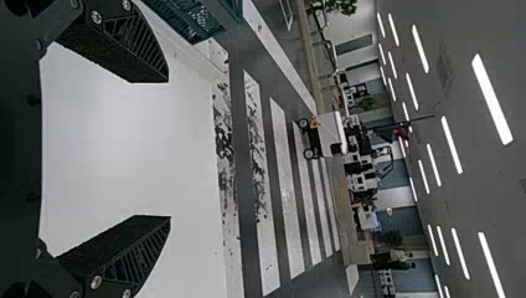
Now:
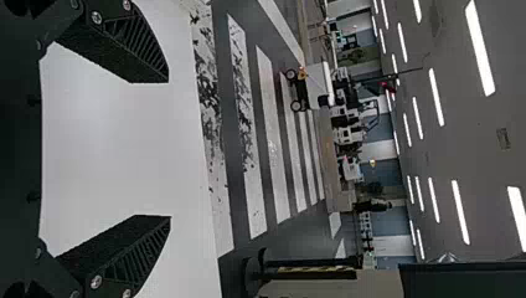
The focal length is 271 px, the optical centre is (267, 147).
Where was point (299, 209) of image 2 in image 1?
[314, 262]
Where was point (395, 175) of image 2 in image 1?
[414, 224]
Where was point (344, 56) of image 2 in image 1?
[354, 104]
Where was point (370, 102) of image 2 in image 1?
[383, 148]
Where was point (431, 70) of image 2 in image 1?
[443, 117]
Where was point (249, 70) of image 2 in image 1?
[263, 120]
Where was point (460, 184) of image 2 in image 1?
[487, 236]
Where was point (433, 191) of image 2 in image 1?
[458, 243]
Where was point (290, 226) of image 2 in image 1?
[305, 281]
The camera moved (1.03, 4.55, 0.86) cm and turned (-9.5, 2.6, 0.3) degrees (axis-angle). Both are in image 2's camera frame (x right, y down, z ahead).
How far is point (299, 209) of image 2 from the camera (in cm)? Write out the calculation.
In image 1: (314, 262)
Lens distortion: small
Without the rotation = (314, 262) rotated by (9.5, -2.6, -0.3) degrees = (300, 211)
Parallax in y = 211 - 209 = 2 px, too small to triangulate
Depth ≈ 412.8 cm
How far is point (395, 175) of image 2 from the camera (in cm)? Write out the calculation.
In image 1: (414, 224)
Lens distortion: small
Without the rotation = (414, 224) rotated by (9.5, -2.6, -0.3) degrees = (394, 175)
Parallax in x = 394 - 395 = -1 px, too small to triangulate
Depth ≈ 1380.6 cm
